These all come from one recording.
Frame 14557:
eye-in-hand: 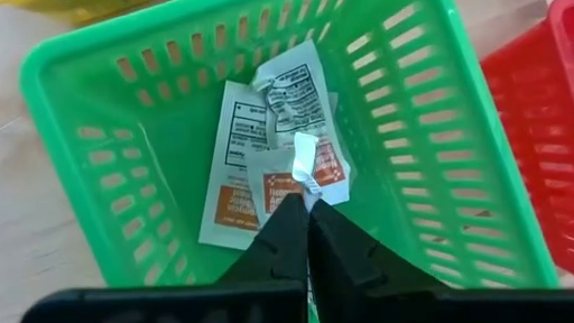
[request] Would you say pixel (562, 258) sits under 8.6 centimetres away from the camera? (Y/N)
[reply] N
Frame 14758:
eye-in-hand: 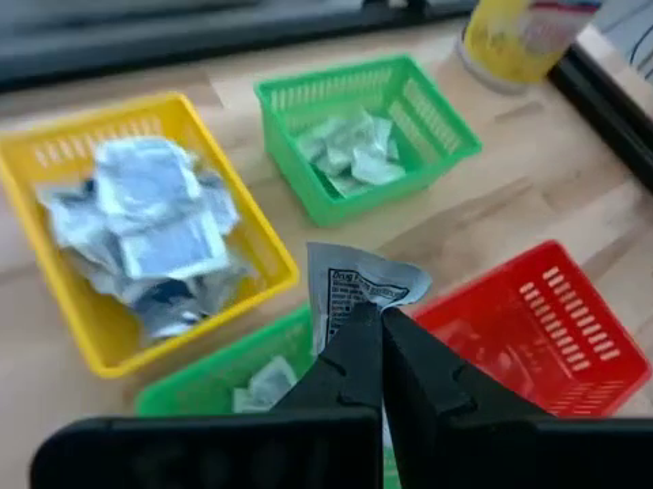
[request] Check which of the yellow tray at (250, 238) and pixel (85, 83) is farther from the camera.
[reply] pixel (85, 83)
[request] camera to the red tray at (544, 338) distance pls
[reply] roughly 34.5 centimetres
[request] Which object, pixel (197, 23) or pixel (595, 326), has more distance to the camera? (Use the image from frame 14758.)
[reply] pixel (197, 23)
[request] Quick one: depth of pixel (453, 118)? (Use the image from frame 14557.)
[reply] roughly 11.7 centimetres
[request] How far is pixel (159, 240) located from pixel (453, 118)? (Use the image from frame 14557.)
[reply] roughly 10.3 centimetres
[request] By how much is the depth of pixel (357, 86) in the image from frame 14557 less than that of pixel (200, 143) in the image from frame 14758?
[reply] 14.3 centimetres
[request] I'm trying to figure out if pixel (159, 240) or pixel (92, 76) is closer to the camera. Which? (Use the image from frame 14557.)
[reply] pixel (92, 76)
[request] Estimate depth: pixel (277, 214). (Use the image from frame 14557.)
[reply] roughly 9.1 centimetres
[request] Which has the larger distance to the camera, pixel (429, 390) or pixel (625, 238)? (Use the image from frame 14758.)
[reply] pixel (625, 238)
